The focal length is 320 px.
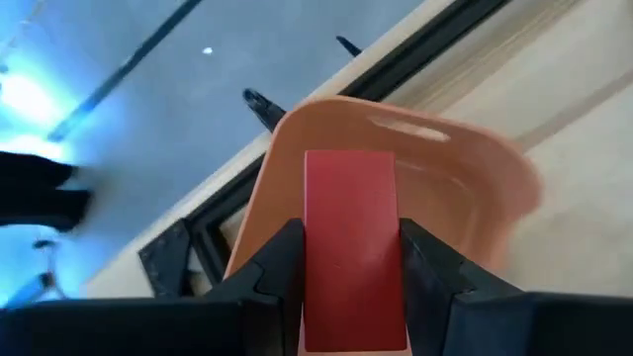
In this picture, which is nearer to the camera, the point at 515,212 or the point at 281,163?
the point at 515,212

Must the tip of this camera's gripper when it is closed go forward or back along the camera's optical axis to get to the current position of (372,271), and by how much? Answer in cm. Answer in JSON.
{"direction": "back", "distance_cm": 1.8}

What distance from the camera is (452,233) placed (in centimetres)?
22.8

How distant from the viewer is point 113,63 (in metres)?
1.70

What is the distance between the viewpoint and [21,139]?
6.372ft

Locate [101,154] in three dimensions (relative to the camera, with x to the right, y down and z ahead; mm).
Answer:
(-1119, -134, 1637)

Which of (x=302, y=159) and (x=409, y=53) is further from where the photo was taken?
(x=409, y=53)

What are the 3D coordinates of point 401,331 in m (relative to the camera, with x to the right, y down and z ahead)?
(0.023, 0.042, 0.088)

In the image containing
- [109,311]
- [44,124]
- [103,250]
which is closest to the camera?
[109,311]

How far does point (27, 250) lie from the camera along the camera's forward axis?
1757mm

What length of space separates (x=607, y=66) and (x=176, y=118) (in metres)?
1.54

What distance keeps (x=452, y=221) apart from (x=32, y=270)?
2.27 m

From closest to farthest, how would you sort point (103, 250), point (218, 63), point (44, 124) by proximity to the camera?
point (218, 63) → point (103, 250) → point (44, 124)

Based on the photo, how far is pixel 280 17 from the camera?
132.1 cm

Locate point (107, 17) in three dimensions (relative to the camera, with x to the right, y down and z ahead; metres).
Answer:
(-1.182, -0.914, 1.773)

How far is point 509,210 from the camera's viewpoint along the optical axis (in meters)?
0.18

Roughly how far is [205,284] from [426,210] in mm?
193

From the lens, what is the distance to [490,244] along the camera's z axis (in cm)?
22.2

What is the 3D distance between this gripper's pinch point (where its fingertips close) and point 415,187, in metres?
0.14

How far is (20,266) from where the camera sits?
176.2 centimetres

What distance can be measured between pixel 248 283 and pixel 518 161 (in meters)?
0.15

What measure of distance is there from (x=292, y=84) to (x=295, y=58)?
107 mm

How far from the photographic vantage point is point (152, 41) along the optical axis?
1.60 metres

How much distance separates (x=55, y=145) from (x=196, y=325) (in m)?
2.30

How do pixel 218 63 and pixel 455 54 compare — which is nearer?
pixel 455 54

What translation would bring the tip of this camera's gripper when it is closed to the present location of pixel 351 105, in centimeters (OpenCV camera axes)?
(0.9, -6.2, 7.4)

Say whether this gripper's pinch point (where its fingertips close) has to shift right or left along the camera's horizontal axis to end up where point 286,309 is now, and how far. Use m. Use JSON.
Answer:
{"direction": "left", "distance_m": 0.017}
